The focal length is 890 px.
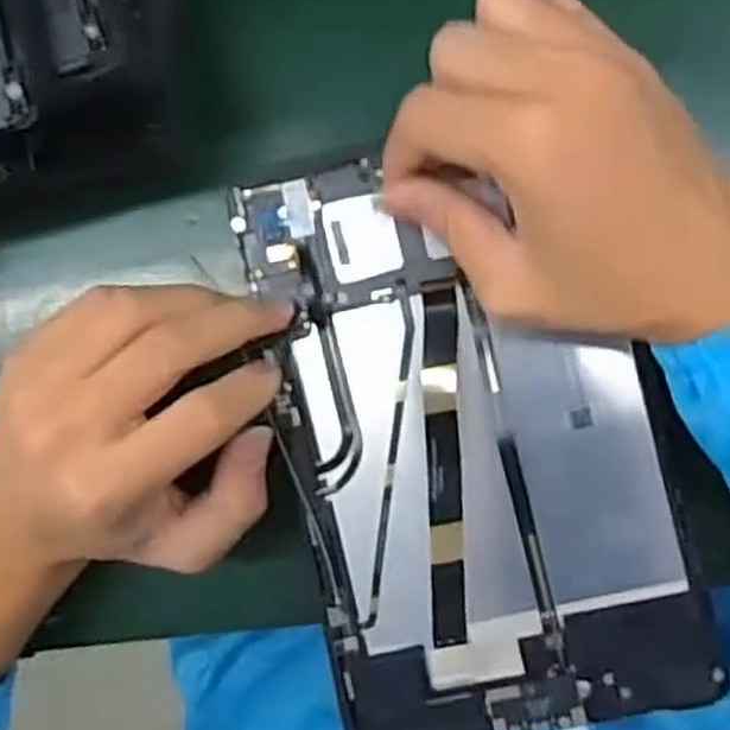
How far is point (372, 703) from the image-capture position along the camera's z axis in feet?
1.211

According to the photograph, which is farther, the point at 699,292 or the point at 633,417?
the point at 633,417

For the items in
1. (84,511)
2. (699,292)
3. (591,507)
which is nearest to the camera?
(699,292)

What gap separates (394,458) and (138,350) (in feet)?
0.359

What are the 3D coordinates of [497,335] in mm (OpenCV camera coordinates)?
(53, -12, 353)

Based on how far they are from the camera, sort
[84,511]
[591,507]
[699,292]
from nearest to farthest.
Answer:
[699,292], [84,511], [591,507]

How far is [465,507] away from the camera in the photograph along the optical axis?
361 millimetres

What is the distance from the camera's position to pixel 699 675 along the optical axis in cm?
34.4

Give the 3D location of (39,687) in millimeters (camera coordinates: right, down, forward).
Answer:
(-204, 203, 584)

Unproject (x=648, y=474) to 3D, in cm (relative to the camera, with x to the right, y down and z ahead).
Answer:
(11.1, 4.3, 34.6)

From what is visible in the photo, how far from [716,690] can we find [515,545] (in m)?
0.094

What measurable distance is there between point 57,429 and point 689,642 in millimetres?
250

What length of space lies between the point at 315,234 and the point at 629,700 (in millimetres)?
222

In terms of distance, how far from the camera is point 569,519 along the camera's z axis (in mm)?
354

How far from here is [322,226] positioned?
0.363 meters

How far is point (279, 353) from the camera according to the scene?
0.366 m

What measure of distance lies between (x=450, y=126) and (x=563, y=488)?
6.00 inches

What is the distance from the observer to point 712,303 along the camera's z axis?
0.288 m

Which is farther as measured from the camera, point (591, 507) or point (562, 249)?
point (591, 507)

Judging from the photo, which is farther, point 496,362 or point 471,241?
point 496,362

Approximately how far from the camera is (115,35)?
342 mm

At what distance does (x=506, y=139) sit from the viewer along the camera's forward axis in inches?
10.95

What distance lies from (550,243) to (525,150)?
1.26 inches
